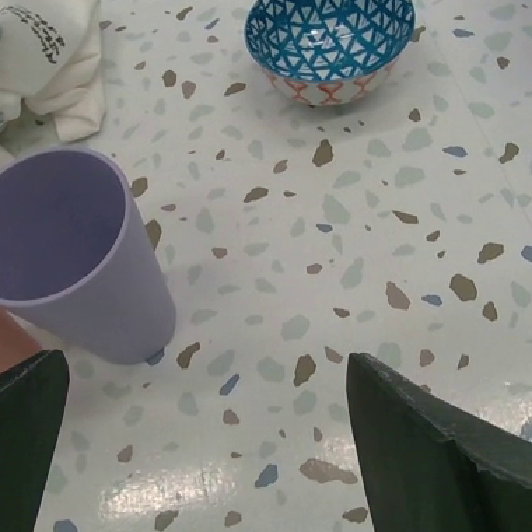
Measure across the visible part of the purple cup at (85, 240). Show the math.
True size ≈ 8.2 cm
Edges: (40, 328), (121, 173)
Apparent size = √((121 − 40)² + (328 − 173)²) = 175 px
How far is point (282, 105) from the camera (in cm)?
42.6
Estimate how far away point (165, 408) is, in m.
0.333
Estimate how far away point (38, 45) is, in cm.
38.9
